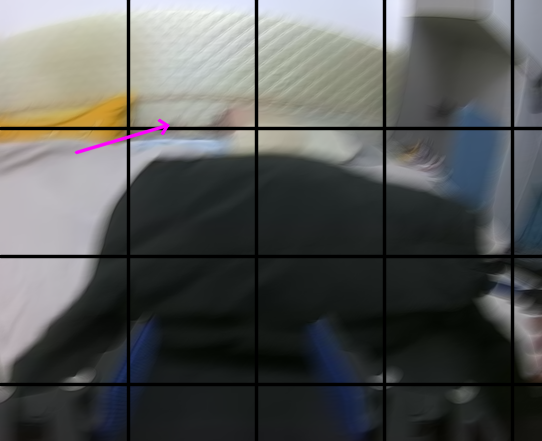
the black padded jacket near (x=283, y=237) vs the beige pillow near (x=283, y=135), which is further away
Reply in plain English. I think the beige pillow.
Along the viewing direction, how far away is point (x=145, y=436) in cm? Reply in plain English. It's about 15.3 cm away.
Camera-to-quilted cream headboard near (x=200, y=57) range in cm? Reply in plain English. Depth: 94.1 cm.
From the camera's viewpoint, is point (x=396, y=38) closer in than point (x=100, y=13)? No.
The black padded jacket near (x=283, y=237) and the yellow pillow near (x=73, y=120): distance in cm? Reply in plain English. Best guess: 94.6 cm.
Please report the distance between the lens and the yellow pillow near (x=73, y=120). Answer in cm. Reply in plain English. The yellow pillow near (x=73, y=120) sits about 78.3 cm away.
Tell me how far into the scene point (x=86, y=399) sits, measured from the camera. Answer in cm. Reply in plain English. Maybe 5.8 cm.
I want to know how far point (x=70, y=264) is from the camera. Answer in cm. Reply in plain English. Somewhere near 33.0 cm.
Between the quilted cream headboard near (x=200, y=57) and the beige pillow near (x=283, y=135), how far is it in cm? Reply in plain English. Straight line: 45.2 cm.
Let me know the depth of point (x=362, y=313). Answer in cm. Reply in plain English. Depth: 22.1 cm.
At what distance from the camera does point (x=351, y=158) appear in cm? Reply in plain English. Approximately 91.3 cm.
